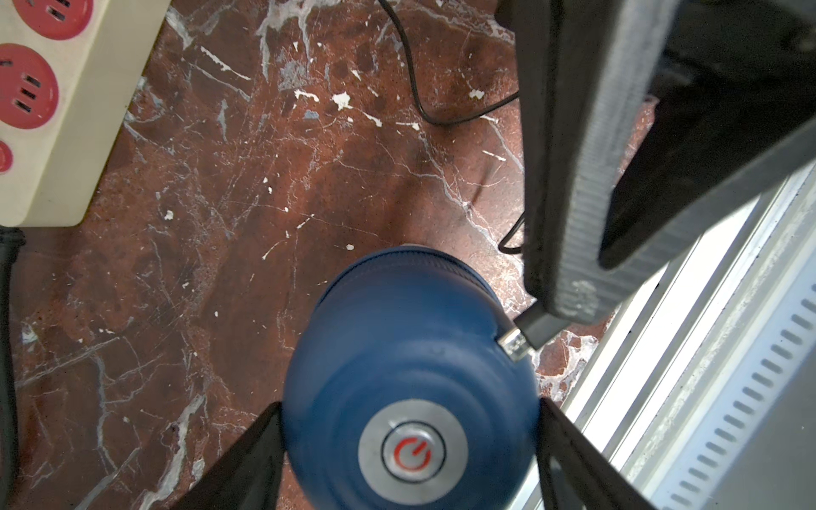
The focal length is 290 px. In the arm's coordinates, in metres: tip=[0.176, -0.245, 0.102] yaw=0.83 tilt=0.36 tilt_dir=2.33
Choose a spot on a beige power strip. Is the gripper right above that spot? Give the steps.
Beige power strip: at (109, 52)
Going straight down, the gripper lands at: (406, 415)
Error right in the image ≈ -0.152 m
Error up in the image ≈ 0.143 m
Image right, in the arm's axes = (cos(yaw), sin(yaw)) = (cos(0.83), sin(0.83)) = (0.675, 0.738)
Image up, in the arm's axes = (-sin(yaw), cos(yaw)) = (-0.738, 0.675)
Move = error right * image right + error up * image up = -0.152 * (0.675, 0.738) + 0.143 * (-0.738, 0.675) = (-0.208, -0.016) m
Target = tip + move = (0.176, -0.245) + (-0.208, -0.016) = (-0.032, -0.261) m
Length of the move = sqrt((-0.208)^2 + (-0.016)^2) = 0.209 m
Lined up (within 0.02 m)? 0.209 >= 0.02, so no
